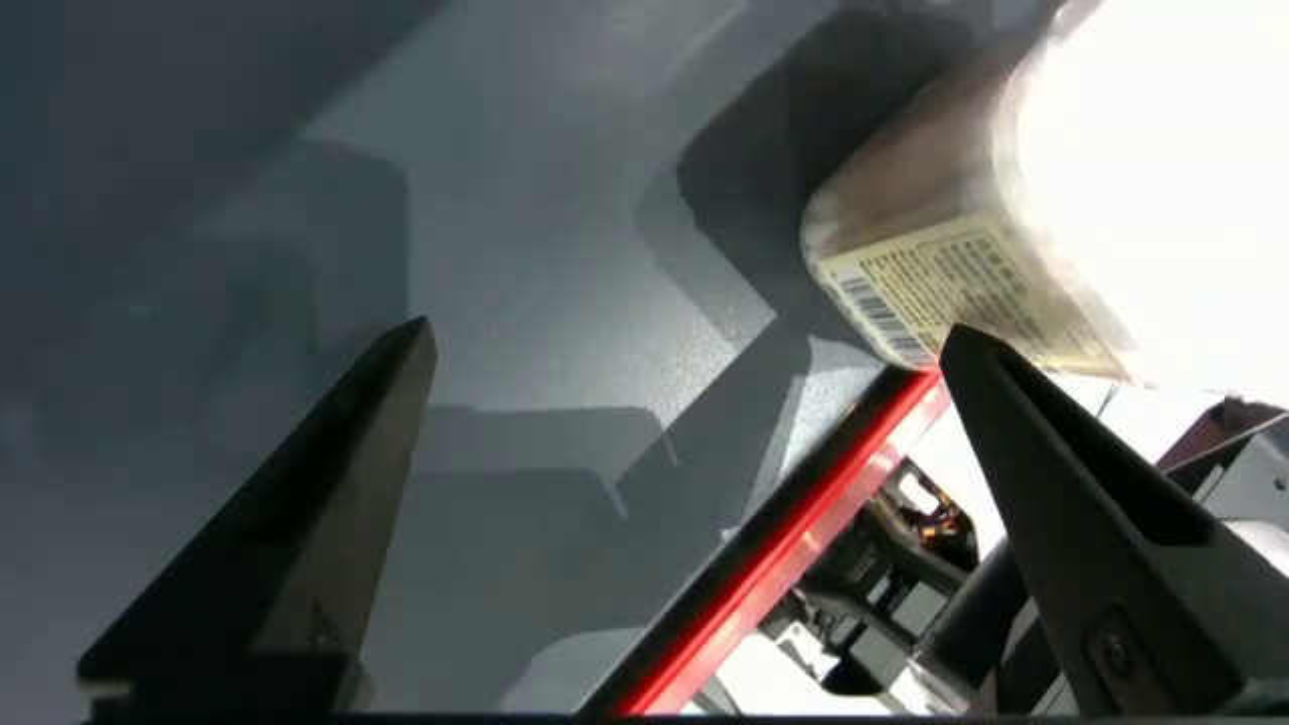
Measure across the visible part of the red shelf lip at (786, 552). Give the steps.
Actual size ~ 1.2 cm
Opposite edges: (769, 536), (805, 569)
Size in the image = sqrt((805 - 769)**2 + (569 - 536)**2) = 49 px
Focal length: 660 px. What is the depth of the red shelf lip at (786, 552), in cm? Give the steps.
Depth = focal length * actual size / size in the image = 660 * 1.2 / 49 = 16.2 cm
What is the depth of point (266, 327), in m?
0.146
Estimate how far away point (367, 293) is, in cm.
15.0
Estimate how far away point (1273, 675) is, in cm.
6.4
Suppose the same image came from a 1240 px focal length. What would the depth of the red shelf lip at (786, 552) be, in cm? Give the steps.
Depth = focal length * actual size / size in the image = 1240 * 1.2 / 49 = 30.4 cm
